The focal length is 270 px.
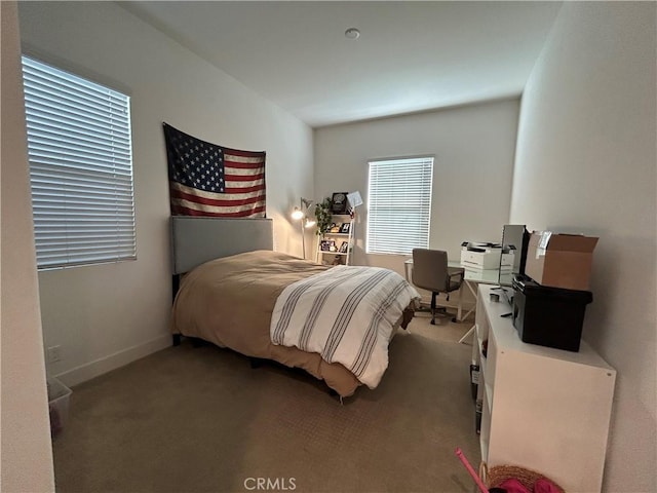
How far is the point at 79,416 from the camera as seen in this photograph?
5.58ft

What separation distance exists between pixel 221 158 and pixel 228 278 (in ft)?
4.86

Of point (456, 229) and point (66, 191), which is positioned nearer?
point (66, 191)

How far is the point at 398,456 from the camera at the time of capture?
4.77 ft

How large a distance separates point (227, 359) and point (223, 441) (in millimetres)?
940

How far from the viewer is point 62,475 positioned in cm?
132

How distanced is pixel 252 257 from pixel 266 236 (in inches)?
28.8

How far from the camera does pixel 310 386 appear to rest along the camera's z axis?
2.05 m

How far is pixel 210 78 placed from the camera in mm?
2889

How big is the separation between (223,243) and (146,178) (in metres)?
0.96

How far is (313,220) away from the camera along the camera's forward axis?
4738 mm

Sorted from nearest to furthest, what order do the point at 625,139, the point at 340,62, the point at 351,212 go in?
the point at 625,139 < the point at 340,62 < the point at 351,212

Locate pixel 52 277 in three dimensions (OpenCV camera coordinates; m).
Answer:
(-1.91, 0.22, 1.88)

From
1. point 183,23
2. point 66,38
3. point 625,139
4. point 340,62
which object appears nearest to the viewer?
point 625,139

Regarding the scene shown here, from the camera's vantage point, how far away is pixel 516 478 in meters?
1.09

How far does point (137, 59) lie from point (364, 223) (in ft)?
11.1

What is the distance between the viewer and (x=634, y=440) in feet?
2.91

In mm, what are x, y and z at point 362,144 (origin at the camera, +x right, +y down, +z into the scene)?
(563, -1671, 4430)

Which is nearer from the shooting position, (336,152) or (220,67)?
(220,67)

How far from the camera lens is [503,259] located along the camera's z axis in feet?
6.92

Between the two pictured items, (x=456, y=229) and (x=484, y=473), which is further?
(x=456, y=229)

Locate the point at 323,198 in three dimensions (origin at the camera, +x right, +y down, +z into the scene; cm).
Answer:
(-8, -85, 481)

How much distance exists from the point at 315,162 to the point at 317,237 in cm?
134
